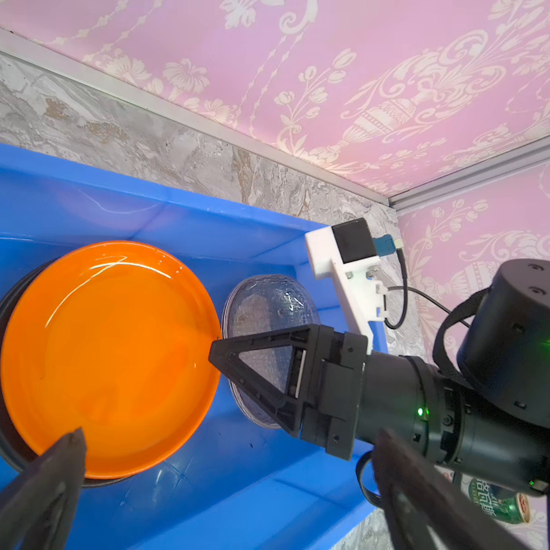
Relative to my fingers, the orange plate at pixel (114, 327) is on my left.
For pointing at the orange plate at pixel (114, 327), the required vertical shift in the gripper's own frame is down.
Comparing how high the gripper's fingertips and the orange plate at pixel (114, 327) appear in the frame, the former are lower.
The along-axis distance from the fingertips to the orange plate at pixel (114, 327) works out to 13 centimeters.
